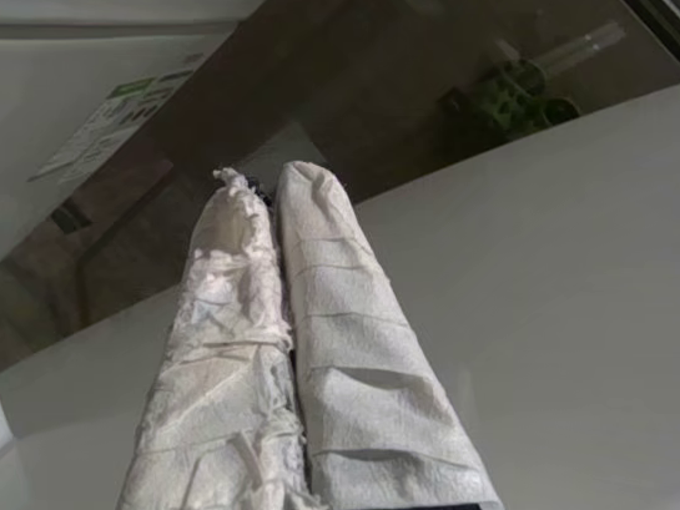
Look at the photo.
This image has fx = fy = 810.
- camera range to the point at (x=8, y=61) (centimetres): 25.1
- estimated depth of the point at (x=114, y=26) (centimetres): 30.0
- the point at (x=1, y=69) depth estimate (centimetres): 25.1
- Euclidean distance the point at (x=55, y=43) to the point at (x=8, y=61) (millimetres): 23
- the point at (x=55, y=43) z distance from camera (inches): 10.6
